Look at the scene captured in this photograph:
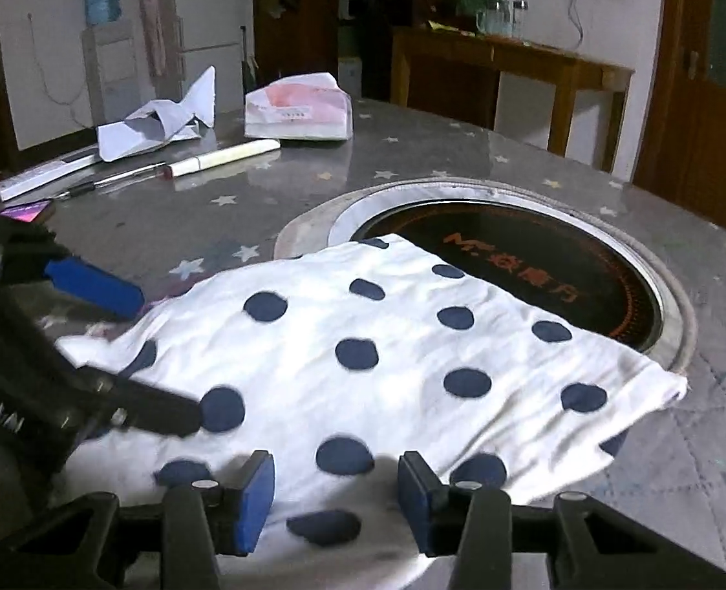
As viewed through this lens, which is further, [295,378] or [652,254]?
[652,254]

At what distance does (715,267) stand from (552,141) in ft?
4.000

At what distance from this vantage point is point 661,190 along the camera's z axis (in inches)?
78.25

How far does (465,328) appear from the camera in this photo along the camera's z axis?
23.0 cm

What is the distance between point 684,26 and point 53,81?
3713mm

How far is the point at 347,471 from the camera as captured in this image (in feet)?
0.526

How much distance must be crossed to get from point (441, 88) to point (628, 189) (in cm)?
225.8

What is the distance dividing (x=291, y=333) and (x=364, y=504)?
83 millimetres

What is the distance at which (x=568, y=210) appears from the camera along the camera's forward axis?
0.441m

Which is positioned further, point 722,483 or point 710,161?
point 710,161

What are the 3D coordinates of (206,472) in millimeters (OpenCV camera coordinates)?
(-54, 61, 152)

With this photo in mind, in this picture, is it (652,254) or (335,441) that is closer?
(335,441)

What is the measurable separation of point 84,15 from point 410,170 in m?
3.405

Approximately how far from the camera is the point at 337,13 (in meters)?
3.154

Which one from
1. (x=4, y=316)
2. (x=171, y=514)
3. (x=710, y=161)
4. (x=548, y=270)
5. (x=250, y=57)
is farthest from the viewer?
(x=250, y=57)

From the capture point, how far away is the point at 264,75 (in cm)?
357.9

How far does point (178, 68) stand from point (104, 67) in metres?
0.558

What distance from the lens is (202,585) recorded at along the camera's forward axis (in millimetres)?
55

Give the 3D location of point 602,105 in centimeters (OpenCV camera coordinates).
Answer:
(110.5, -90.1, 191.2)

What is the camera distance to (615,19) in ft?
5.499

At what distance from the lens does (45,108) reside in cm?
268.7

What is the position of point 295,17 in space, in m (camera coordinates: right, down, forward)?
(-0.467, -2.096, 3.145)

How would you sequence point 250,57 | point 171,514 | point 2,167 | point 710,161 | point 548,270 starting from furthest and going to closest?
point 250,57
point 2,167
point 710,161
point 548,270
point 171,514
